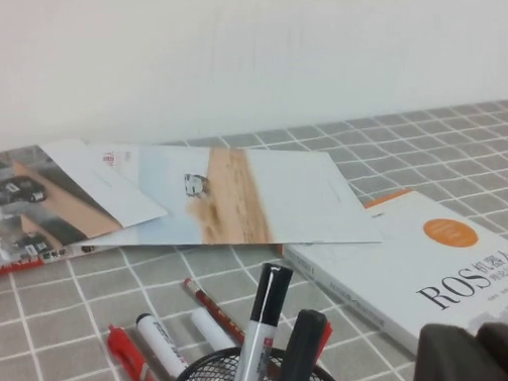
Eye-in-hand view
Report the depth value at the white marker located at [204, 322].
47.4 cm
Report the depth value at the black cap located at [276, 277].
31.4 cm
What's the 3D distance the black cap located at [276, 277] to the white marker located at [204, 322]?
17.2 cm
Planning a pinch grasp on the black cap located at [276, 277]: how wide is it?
1.5 cm
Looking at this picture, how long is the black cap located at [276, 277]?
3.1 cm
